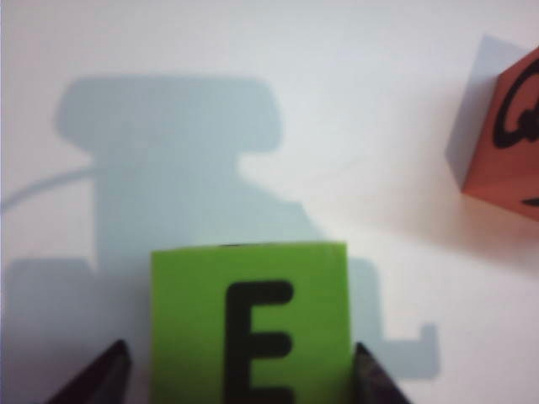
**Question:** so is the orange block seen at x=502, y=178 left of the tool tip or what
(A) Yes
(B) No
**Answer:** B

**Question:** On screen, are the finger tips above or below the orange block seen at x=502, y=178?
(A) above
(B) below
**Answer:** B

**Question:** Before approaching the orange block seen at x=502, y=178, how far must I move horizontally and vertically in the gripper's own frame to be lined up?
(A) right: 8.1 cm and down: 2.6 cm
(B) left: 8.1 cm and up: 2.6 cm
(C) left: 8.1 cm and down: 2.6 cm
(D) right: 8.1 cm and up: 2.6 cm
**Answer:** D

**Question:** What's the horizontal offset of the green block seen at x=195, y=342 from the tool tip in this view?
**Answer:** Left: 1.0 cm.

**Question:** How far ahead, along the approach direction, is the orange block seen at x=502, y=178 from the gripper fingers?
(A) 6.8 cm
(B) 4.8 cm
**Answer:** B

